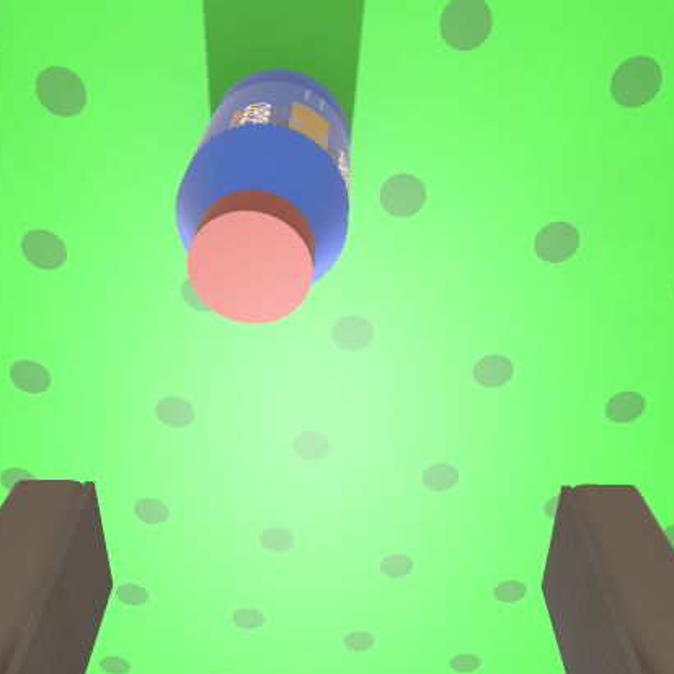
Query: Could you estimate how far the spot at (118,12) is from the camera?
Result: ~0.257 meters
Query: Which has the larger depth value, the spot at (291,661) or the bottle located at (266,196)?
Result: the spot at (291,661)
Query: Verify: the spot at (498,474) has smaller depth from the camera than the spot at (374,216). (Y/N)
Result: N
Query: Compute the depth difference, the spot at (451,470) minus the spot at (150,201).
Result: ~0.062 meters
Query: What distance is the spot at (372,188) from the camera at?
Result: ~0.284 meters
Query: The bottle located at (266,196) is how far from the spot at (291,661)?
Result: ~0.304 meters
